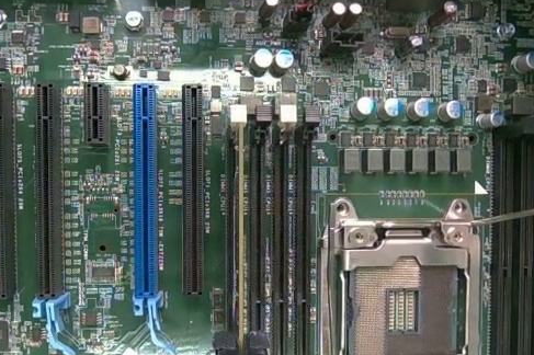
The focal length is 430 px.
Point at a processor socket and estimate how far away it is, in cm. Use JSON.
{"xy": [402, 277], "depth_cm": 19.6}
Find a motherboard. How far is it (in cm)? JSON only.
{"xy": [191, 165], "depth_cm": 18.8}
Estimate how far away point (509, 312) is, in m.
0.201
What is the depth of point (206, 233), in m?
0.192
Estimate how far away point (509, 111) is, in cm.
19.9
